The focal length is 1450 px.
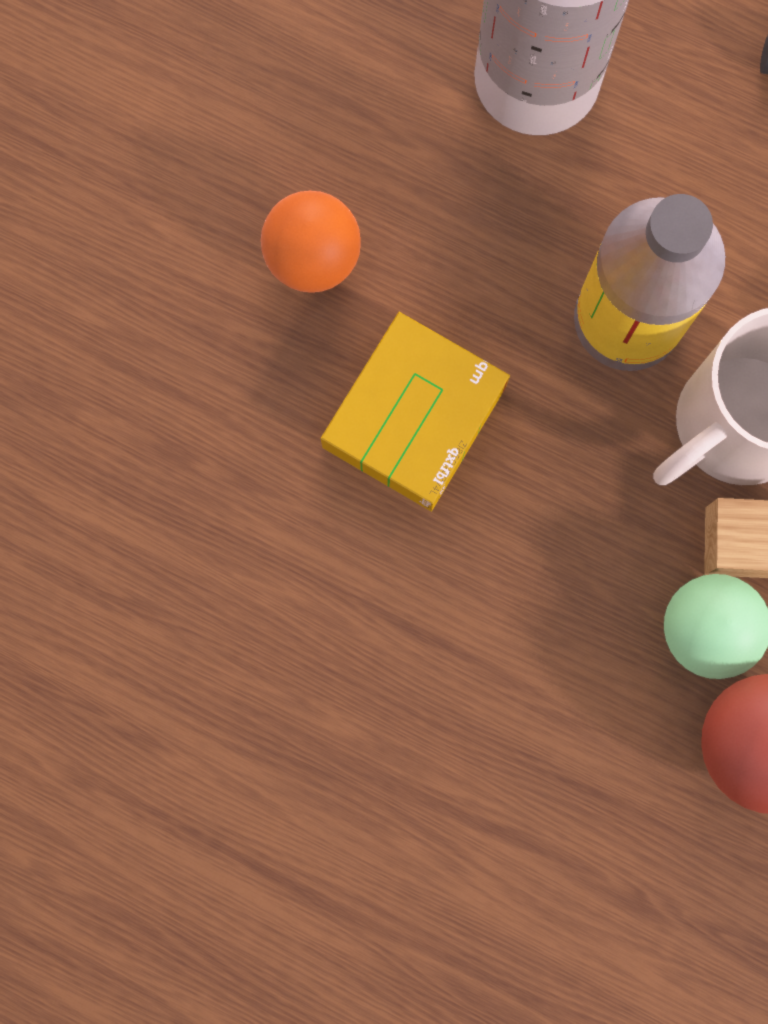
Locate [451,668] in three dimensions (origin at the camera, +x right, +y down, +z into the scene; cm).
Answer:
(3.8, 8.8, 81.0)

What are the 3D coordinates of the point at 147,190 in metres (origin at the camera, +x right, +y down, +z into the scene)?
(-0.140, -0.190, 0.856)

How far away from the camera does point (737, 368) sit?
0.834 meters

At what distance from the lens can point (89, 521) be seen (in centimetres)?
82.4

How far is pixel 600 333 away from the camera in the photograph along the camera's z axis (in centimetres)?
79.8

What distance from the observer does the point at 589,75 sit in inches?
31.50

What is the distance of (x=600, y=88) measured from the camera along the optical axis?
0.867m

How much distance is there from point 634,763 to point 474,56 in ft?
1.403

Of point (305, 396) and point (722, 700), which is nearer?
point (722, 700)

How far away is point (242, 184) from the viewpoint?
33.74 inches

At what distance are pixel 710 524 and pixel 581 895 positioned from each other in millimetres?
217

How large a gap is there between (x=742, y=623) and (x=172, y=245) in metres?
0.391

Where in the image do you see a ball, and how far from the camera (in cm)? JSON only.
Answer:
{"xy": [717, 626], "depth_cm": 75.8}

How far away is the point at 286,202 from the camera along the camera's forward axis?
2.638ft

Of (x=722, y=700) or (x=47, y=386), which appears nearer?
(x=722, y=700)

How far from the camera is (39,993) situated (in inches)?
30.75

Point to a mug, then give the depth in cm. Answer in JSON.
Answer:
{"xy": [712, 417], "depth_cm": 75.7}

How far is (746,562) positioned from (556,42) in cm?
29.4
